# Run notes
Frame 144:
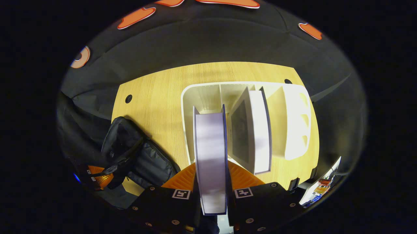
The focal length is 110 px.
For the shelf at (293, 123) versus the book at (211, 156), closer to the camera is the book.
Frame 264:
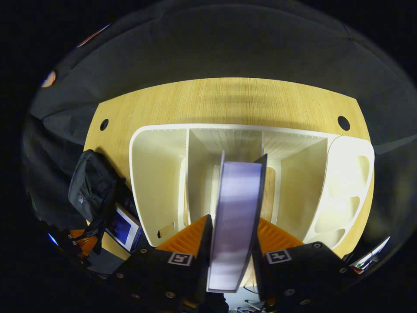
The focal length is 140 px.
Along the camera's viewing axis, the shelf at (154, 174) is 23 cm out.
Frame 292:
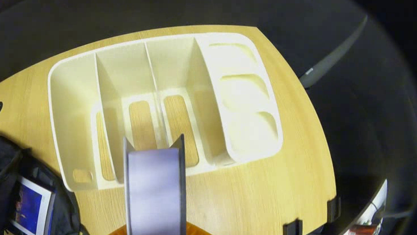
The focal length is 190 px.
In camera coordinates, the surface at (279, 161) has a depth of 41 cm.
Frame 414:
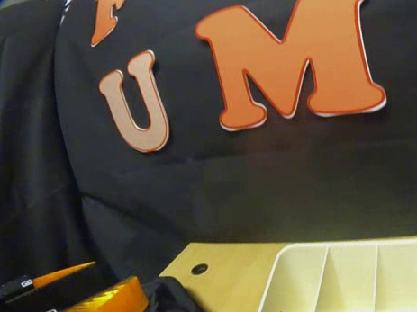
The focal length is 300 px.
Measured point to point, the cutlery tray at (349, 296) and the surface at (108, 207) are 97 cm apart.
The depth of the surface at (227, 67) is 60 cm.
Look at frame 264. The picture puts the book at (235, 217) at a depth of 10 cm.
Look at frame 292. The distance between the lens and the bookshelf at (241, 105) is 27 cm.
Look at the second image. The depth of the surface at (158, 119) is 38 cm.
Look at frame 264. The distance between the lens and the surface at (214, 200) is 30 cm.
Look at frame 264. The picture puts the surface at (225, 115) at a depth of 34 cm.
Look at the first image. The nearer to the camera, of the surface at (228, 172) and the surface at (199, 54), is the surface at (228, 172).
